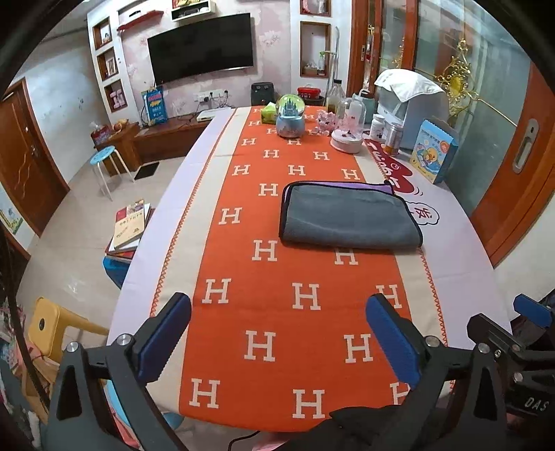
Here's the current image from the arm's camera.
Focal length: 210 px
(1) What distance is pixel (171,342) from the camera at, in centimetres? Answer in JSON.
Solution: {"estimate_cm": 7.9}
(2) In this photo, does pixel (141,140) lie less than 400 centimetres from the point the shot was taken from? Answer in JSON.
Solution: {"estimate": true}
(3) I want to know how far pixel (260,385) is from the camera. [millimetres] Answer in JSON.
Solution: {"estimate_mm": 248}
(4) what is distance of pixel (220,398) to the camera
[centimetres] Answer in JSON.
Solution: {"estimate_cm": 23.2}
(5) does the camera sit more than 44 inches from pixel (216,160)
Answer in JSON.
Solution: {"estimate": false}
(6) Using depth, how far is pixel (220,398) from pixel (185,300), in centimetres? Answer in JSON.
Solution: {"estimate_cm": 24.6}
